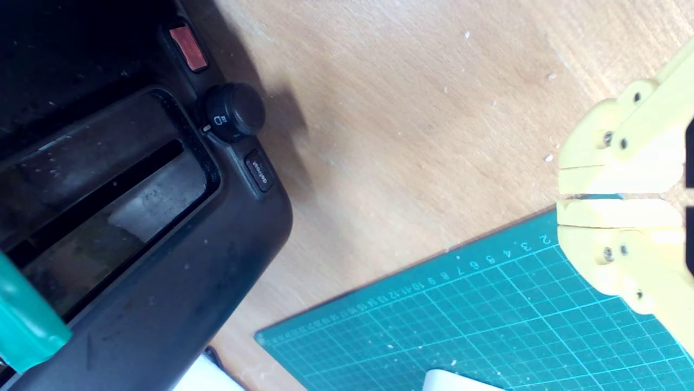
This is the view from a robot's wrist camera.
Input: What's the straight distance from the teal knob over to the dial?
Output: 156 millimeters
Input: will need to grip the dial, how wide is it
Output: 41 millimeters
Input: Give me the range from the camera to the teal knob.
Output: 139 millimeters
